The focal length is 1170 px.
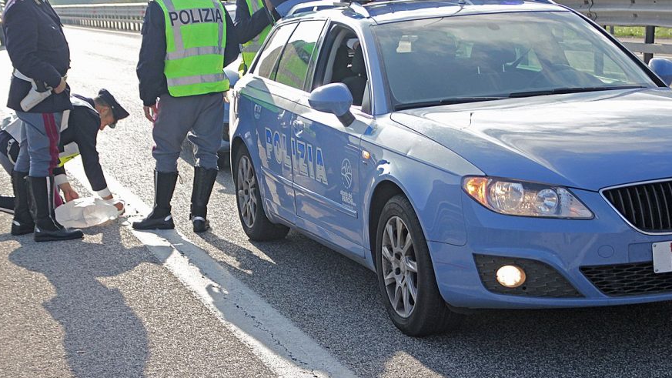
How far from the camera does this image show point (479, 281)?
469 cm

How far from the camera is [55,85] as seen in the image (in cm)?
787

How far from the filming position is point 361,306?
579 centimetres

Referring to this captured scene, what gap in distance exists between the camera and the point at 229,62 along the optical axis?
27.3ft

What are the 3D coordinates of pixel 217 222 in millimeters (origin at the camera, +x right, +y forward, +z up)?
(-838, 8292, -234)

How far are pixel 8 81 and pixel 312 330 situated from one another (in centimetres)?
1886

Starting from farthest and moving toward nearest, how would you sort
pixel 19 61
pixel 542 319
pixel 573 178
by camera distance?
pixel 19 61 > pixel 542 319 > pixel 573 178

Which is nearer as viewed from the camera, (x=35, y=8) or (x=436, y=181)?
(x=436, y=181)

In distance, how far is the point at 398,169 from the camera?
5127mm

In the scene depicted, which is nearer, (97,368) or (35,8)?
(97,368)

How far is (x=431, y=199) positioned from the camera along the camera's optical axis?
15.9ft

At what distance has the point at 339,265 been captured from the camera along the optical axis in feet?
22.2

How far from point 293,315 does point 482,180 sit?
1.45 metres

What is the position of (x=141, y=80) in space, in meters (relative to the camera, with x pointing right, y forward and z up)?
(-1.32, 7.96, 0.74)

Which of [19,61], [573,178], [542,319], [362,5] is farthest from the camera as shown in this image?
[19,61]

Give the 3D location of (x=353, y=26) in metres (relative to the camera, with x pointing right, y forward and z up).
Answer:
(0.09, 6.22, 0.87)

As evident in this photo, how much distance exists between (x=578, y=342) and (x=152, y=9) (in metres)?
4.13

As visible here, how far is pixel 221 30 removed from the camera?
8.08m

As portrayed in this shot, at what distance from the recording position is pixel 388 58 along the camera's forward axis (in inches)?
231

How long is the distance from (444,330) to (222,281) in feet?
5.79

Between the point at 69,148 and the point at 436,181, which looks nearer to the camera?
the point at 436,181

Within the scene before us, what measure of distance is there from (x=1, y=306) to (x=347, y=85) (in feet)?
7.10

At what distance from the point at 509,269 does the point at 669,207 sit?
0.66 m
